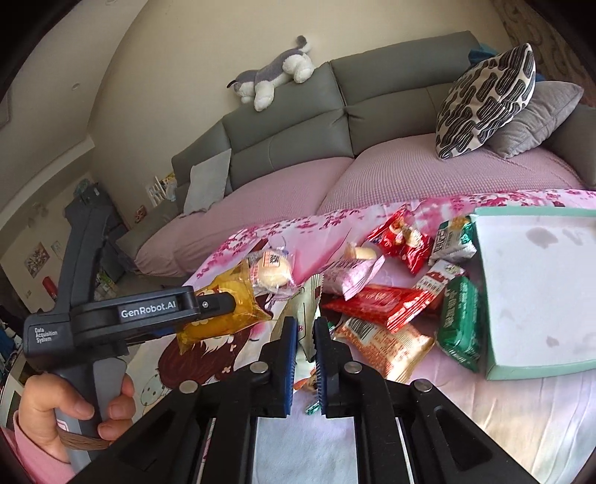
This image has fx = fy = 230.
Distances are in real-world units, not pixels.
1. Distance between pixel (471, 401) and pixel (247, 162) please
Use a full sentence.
In the real scene, pixel (471, 401) and pixel (247, 162) are separated by 128.6 cm, point to point.
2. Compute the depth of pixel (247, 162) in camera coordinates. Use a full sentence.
From where the picture was taken, pixel (247, 162) is about 113.8 cm away.
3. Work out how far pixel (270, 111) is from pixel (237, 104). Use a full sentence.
A string stretched from pixel (270, 111) to pixel (237, 104) would measure 34.4 cm.
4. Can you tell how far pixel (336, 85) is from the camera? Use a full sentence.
Pixel (336, 85) is at a depth of 86.0 cm.
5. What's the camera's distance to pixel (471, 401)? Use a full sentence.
Along the camera's viewing axis, pixel (471, 401) is 12.2 cm out.
